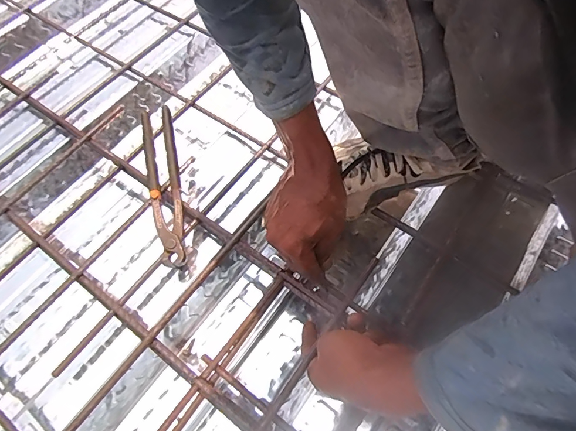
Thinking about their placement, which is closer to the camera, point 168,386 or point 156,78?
point 168,386

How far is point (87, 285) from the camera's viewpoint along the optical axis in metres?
0.46

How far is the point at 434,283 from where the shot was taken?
0.45 meters

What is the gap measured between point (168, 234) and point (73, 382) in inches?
8.14

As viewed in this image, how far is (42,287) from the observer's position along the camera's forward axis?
55.7 centimetres

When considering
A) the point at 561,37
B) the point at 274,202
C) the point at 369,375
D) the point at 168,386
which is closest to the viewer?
the point at 561,37

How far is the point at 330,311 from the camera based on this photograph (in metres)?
0.42

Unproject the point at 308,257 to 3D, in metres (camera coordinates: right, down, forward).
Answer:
(0.021, 0.043, 0.386)

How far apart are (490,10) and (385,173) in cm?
25.6

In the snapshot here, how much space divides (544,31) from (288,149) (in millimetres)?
216

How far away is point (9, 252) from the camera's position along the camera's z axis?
588 mm

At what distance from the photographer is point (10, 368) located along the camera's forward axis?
450 mm

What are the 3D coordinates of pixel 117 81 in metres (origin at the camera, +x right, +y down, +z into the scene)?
(-0.295, -0.232, 0.652)

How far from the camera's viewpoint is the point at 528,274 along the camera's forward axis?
524 millimetres

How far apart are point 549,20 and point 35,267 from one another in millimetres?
650

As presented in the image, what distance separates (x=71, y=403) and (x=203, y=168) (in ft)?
1.16

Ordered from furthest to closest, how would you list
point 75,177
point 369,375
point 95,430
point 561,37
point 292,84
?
point 75,177 → point 95,430 → point 292,84 → point 369,375 → point 561,37

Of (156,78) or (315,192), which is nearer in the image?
(315,192)

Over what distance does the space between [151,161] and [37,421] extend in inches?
13.04

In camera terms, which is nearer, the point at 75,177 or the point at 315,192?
the point at 315,192

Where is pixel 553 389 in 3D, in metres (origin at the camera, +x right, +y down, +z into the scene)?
(0.137, 0.090, 0.194)

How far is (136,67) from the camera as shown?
26.24 inches

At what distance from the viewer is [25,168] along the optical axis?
0.60m
